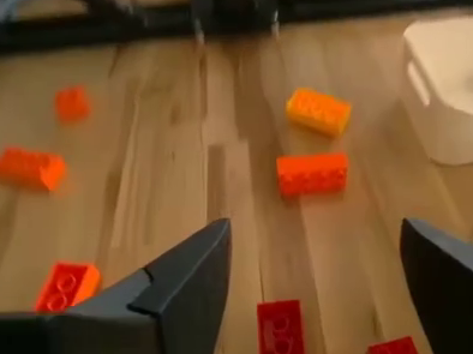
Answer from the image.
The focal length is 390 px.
How far away along the pointing direction is the orange block at [312, 172] from the gripper fingertips? No need to be exact.
Answer:
237mm
